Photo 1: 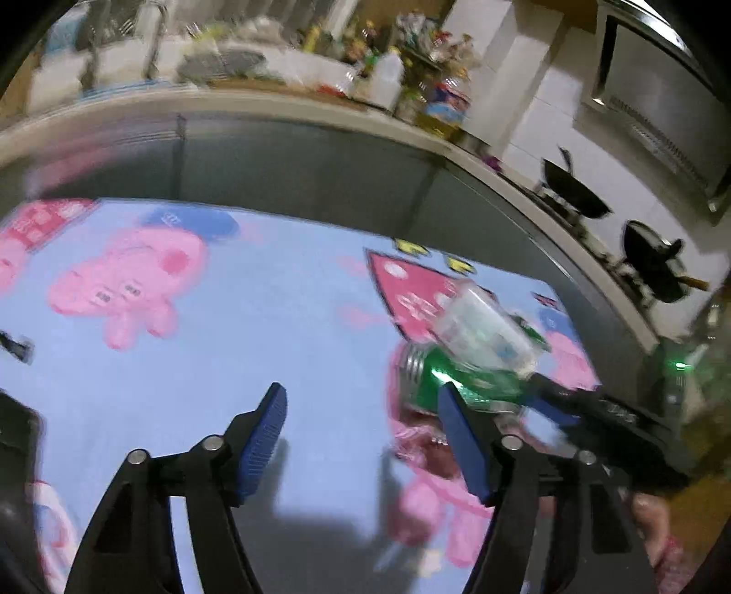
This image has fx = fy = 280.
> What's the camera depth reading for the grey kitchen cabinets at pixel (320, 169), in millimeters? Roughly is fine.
about 600 millimeters
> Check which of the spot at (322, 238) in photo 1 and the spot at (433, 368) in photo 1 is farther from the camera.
the spot at (322, 238) in photo 1
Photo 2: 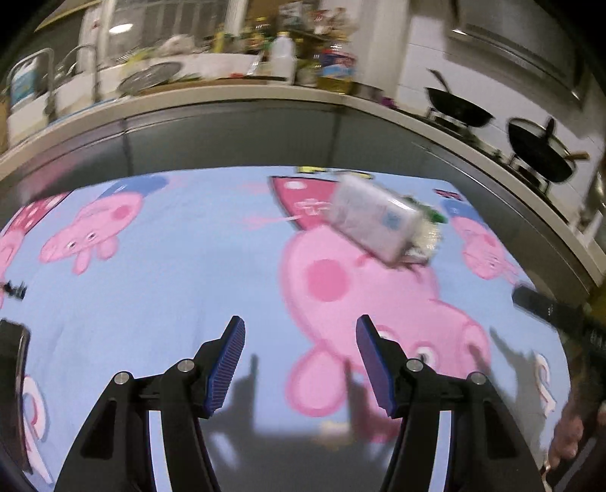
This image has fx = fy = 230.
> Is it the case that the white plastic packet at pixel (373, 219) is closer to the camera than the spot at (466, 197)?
yep
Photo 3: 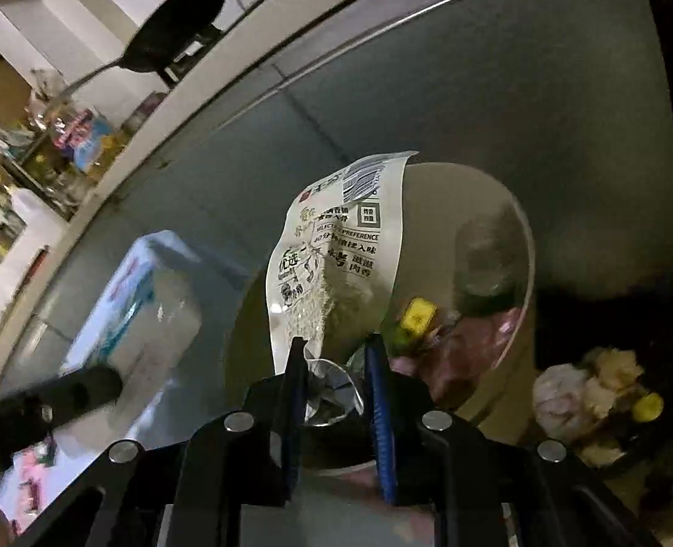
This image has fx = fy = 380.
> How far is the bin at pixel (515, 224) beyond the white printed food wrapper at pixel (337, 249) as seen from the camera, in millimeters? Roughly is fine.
about 48 millimeters
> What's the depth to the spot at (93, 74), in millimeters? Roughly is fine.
about 543 millimeters
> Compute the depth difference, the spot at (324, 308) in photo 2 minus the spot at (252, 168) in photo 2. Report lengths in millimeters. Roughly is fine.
about -161 millimeters
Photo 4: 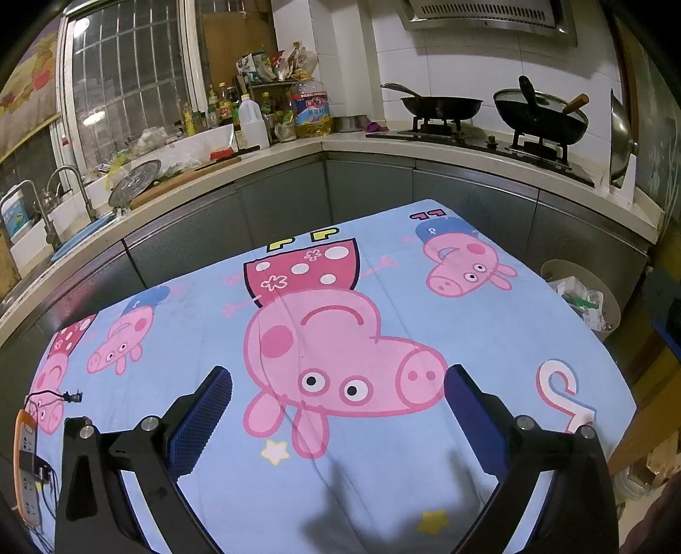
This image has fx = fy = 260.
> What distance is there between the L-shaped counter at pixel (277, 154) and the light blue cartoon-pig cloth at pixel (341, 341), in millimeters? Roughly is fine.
about 714 millimeters
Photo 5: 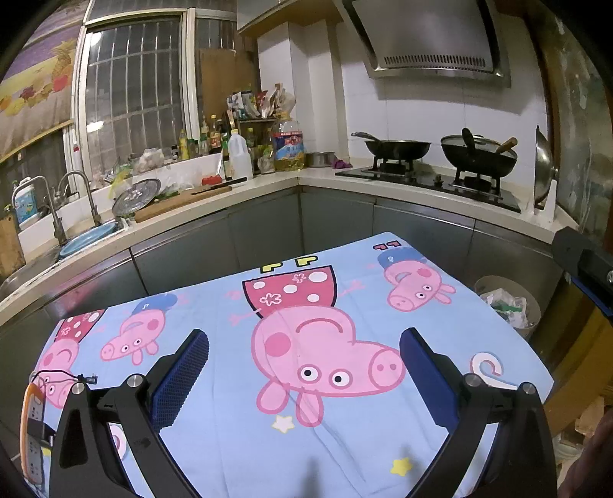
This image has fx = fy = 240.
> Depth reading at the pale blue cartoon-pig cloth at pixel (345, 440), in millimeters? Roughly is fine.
about 225 millimeters
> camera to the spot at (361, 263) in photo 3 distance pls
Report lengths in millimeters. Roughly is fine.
about 128 millimeters
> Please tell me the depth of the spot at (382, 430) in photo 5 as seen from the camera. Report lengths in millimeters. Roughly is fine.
about 230 millimeters
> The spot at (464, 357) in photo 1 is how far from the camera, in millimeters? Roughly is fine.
about 267 millimeters
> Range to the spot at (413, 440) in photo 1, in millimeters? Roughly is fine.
about 202 millimeters
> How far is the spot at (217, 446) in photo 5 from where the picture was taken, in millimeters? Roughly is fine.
about 218 millimeters
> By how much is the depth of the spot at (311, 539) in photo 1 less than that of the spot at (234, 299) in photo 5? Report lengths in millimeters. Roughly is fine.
338 millimeters
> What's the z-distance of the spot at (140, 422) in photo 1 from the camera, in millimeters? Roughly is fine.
about 132 millimeters
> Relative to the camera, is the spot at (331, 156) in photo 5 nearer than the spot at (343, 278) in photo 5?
nope
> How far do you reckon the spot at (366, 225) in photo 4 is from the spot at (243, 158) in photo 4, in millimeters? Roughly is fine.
about 562 millimeters
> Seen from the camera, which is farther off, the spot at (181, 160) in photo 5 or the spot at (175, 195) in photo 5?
the spot at (181, 160) in photo 5
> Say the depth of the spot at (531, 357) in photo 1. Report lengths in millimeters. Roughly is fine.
about 232 millimeters
